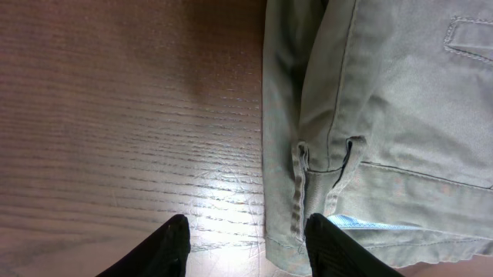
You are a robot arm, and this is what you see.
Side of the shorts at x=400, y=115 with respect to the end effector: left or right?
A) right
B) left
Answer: A) right
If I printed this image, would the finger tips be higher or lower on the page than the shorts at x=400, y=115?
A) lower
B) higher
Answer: A) lower
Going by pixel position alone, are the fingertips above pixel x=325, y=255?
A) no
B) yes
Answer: B) yes
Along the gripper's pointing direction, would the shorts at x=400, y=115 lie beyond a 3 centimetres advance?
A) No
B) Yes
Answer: B) Yes
